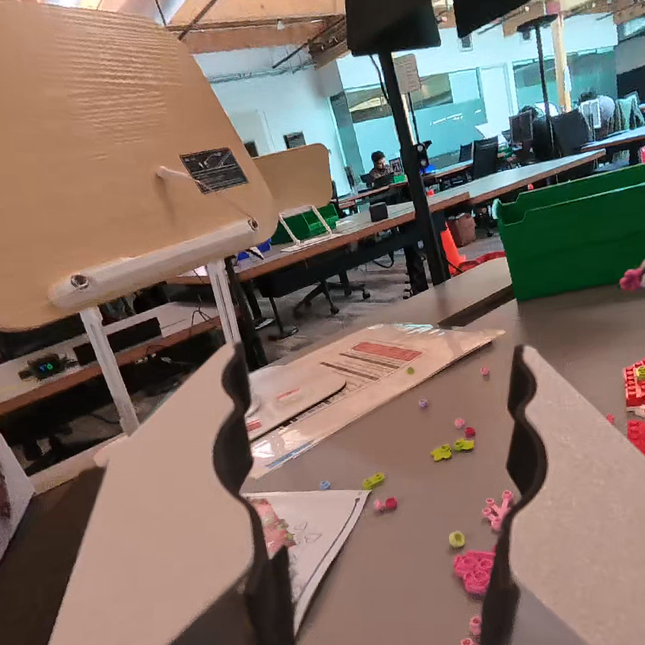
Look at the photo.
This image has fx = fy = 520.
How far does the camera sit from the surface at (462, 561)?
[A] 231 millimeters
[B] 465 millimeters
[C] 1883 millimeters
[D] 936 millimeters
A
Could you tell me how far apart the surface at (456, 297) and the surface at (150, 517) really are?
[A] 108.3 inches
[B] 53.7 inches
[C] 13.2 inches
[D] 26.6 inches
D
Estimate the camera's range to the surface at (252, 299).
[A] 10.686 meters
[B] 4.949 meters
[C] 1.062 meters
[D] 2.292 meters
B
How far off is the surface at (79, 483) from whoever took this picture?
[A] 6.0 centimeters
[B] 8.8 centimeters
B
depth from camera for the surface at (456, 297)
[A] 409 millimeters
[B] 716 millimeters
B
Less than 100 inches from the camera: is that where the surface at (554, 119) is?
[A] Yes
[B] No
B
